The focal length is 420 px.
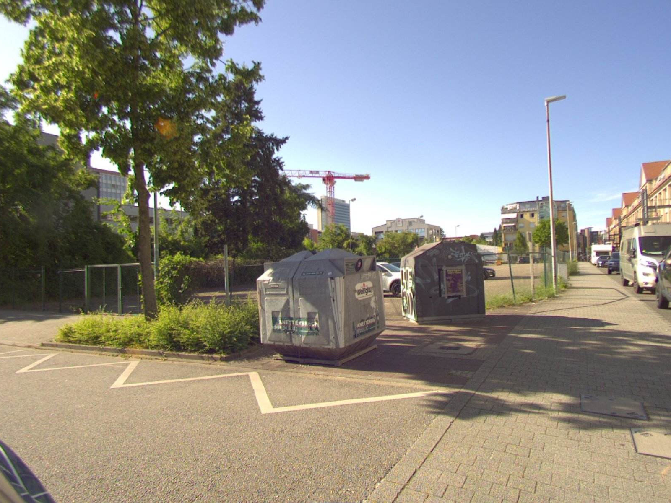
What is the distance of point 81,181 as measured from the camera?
93.3 feet

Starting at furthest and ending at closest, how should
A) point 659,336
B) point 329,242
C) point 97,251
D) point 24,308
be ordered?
point 329,242 > point 97,251 > point 24,308 > point 659,336

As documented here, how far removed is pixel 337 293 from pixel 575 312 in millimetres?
7563

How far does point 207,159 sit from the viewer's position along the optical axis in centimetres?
995

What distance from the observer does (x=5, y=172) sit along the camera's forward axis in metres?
22.1

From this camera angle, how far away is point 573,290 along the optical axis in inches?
663

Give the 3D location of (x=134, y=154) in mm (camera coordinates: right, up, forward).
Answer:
(-3661, 1729, 7652)

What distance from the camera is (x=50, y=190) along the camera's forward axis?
80.2 ft

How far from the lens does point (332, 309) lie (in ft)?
18.6

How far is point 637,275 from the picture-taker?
1476 centimetres

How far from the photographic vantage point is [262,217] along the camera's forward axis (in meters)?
41.3

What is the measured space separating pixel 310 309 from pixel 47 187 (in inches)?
981

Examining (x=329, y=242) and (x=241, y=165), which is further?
(x=329, y=242)

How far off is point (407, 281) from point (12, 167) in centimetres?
2317

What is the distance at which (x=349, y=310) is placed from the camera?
19.1 feet

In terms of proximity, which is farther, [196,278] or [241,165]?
[196,278]

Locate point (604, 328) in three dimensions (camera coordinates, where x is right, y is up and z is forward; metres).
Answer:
(5.18, -1.45, 8.04)

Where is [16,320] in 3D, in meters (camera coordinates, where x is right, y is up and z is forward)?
(-11.42, -2.38, 15.06)

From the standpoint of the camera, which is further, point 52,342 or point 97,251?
point 97,251

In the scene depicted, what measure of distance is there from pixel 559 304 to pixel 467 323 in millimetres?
4445

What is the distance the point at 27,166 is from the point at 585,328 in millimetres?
27239

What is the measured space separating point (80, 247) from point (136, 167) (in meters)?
21.4

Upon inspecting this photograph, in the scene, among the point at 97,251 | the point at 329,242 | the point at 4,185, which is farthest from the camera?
the point at 329,242
